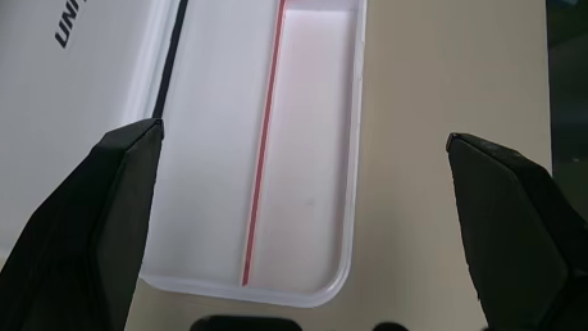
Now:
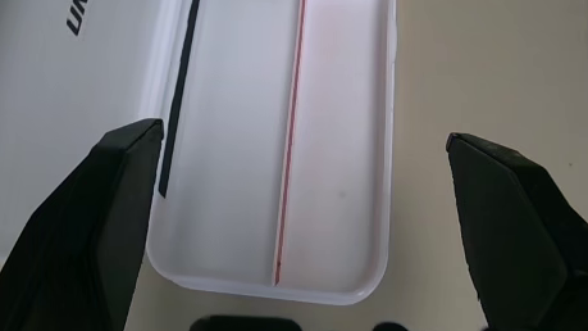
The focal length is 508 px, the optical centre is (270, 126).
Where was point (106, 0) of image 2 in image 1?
[94, 17]
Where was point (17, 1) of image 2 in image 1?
[9, 14]
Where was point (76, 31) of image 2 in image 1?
[63, 44]
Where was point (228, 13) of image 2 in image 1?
[209, 33]
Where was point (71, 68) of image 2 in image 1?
[57, 77]
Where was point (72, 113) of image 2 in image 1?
[56, 119]
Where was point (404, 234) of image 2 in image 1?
[366, 240]
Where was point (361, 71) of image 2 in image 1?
[331, 88]
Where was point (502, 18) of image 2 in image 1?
[463, 42]
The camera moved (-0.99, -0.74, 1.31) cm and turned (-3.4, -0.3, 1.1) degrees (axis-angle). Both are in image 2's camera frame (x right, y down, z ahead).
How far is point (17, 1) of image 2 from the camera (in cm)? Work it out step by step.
Same point in image 1: (9, 14)
Lens distortion: small
Without the rotation = (9, 14) rotated by (3.4, 0.3, -1.1) degrees = (6, -13)
Parallax in y = -13 - 1 = -14 px
Pixels from centre = -13 - 126 = -139 px
Depth = (focal length * move down - pixels from centre * move ahead) / parallax = (508 * (-0.74) - (-139) * 1.31) / (-14) = (-375.92 - (-182.09)) / (-14) = -193.83 / (-14) = 13.8 cm
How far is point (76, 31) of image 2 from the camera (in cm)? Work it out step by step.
Same point in image 1: (63, 44)
Lens distortion: small
Without the rotation = (63, 44) rotated by (3.4, 0.3, -1.1) degrees = (62, 17)
Parallax in x = 62 - 76 = -14 px
Pixels from centre = 62 - 270 = -208 px
Depth = (focal length * move right - pixels from centre * move ahead) / parallax = (508 * (-0.99) - (-208) * 1.31) / (-14) = (-502.92 - (-272.48)) / (-14) = -230.44 / (-14) = 16.5 cm
